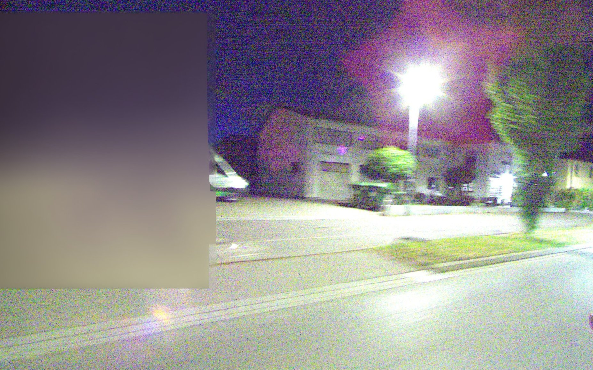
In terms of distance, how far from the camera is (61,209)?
29.0 ft

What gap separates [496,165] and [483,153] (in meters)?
1.98

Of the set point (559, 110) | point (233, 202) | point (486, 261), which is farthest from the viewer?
point (233, 202)

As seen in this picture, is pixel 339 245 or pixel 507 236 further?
pixel 507 236

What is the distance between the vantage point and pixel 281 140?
27.7 metres

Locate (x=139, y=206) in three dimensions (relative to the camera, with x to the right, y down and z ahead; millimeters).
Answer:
(-5677, 763, 11465)

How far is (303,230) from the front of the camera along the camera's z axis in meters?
9.06

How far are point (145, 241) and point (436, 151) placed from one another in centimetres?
3009

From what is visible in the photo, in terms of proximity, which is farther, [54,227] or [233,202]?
[233,202]

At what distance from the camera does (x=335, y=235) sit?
28.1 feet

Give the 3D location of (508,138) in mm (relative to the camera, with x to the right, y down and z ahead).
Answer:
(6487, -1369, 9612)

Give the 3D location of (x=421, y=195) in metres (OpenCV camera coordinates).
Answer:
(11.83, 0.93, 29.75)

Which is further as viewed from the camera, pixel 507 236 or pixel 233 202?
pixel 233 202

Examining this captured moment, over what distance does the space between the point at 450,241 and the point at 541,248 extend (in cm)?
223

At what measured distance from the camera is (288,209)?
14.0 m

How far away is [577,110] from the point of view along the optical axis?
28.2 ft

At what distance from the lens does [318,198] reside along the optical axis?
22.5m

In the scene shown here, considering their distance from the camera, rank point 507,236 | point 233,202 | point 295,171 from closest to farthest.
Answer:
point 507,236, point 233,202, point 295,171

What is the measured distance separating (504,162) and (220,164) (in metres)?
28.0

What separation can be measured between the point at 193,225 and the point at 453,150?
29.9 metres

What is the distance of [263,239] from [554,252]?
290 inches

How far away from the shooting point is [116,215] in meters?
9.65

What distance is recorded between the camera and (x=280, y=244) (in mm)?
7200
